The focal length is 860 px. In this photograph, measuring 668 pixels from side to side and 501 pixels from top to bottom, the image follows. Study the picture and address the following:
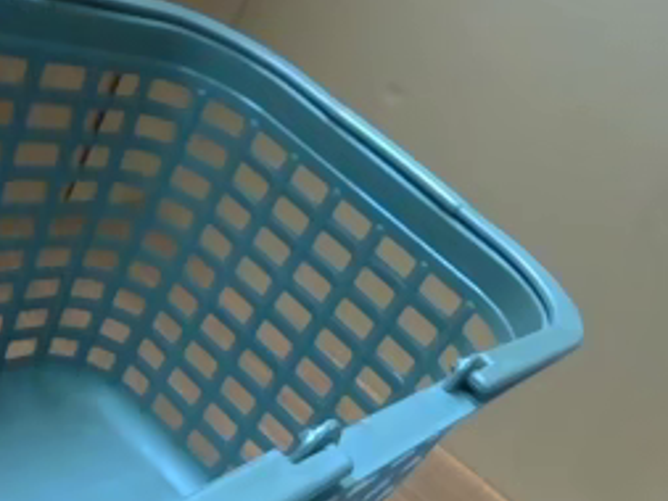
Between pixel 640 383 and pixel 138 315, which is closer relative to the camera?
pixel 138 315

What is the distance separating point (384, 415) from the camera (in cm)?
26.5

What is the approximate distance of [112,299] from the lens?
1.848ft

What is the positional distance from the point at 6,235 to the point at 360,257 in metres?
0.191

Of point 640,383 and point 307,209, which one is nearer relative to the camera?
point 307,209

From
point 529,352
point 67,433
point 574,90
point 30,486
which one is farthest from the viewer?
point 574,90

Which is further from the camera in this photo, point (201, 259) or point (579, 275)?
point (579, 275)

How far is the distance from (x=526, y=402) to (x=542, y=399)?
0.052 ft

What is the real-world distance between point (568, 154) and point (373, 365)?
31.9 cm

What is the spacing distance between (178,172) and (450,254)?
18.1 cm

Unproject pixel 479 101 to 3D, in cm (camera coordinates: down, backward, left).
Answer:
(-12.8, -74.1, -12.6)

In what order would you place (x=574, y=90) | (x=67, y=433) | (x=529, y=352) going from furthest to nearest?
(x=574, y=90), (x=67, y=433), (x=529, y=352)

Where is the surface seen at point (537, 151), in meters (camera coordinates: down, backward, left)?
(-0.084, -0.721, -0.173)

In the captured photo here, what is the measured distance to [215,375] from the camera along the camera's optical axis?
542 mm

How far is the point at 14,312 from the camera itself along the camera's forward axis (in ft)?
1.712

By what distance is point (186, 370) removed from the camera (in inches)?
21.89

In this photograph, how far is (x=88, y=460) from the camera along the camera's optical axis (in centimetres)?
52.7

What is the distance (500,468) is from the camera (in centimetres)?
78.1

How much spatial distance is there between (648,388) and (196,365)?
385 mm

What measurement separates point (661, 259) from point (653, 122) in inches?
4.39

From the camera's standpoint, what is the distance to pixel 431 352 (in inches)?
18.33

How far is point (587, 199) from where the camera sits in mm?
706

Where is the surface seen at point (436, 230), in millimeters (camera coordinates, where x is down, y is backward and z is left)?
(-10, -470, -57)
